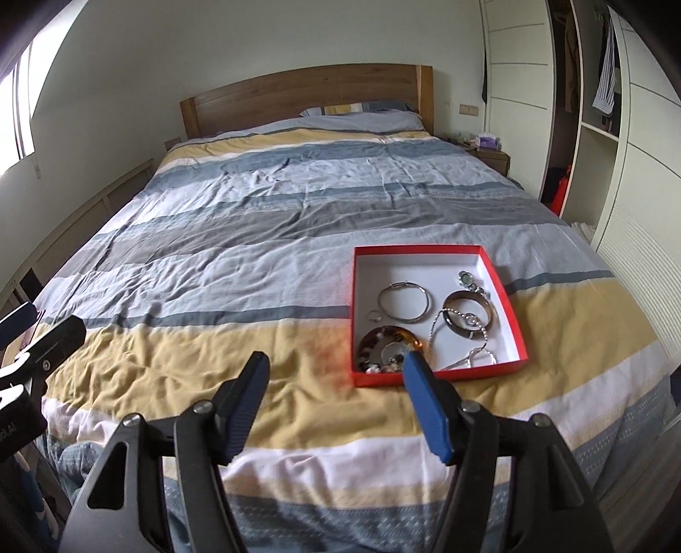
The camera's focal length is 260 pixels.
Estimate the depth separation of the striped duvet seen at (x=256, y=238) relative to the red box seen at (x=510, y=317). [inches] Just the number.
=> 9.3
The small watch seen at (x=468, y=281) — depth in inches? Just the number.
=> 14.0
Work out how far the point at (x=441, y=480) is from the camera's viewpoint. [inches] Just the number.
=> 6.6
